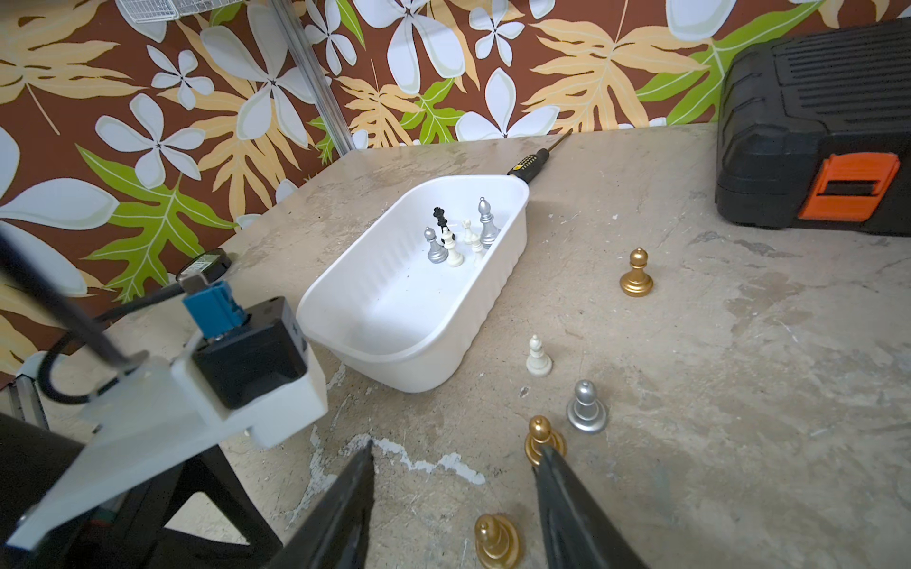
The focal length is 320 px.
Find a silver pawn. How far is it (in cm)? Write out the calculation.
Location: (586, 407)
Edges: (567, 417), (600, 400)
Size in pixels = sqrt((600 - 567)^2 + (417 - 400)^2) = 37 px
True size ≈ 2.5 cm
Depth = focal length * true size / size in pixels = 320 * 2.5 / 37 = 21.6 cm
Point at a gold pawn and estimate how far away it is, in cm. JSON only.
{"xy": [497, 542], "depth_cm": 16.7}
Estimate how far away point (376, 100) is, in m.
0.757
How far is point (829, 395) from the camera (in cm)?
19.1
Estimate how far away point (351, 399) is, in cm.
28.8
